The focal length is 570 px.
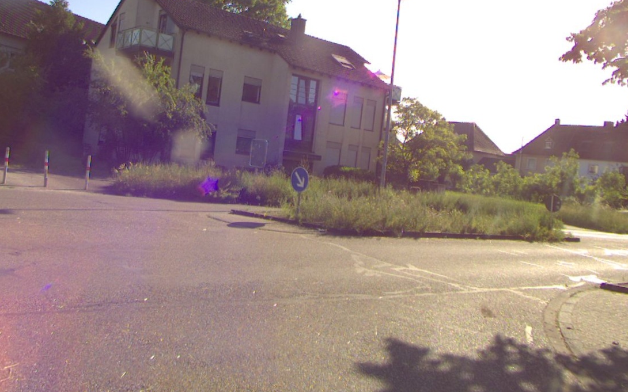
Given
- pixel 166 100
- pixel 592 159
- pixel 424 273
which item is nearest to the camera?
pixel 424 273

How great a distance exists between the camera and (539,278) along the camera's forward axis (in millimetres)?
11284

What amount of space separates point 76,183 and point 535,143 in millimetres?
73650

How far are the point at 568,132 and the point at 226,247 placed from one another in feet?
258

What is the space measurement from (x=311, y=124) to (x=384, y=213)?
1855 cm

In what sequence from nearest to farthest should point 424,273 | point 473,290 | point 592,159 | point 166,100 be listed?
point 473,290, point 424,273, point 166,100, point 592,159

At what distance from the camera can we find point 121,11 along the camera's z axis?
1208 inches

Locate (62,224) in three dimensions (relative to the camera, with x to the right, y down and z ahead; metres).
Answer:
(-4.07, 0.46, 8.90)

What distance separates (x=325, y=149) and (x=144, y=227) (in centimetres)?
2333

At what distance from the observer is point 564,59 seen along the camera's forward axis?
12909mm

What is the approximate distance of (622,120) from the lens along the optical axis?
84.4 metres

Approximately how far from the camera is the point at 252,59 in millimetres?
30418

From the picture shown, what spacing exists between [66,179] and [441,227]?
11554mm

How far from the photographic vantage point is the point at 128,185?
16351mm

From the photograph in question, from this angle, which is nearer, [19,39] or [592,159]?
[19,39]

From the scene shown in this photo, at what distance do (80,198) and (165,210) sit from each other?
2.36 m

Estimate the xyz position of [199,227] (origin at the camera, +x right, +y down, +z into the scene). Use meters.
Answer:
(-2.23, 0.58, 10.92)

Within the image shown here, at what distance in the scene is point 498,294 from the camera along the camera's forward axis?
8.89 meters

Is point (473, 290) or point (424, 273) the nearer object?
point (473, 290)

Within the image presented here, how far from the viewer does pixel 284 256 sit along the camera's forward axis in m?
9.24

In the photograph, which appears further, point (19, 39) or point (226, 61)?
point (19, 39)

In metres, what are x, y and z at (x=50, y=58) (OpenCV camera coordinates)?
(-16.26, -8.16, 33.20)

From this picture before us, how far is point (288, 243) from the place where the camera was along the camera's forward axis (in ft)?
35.2
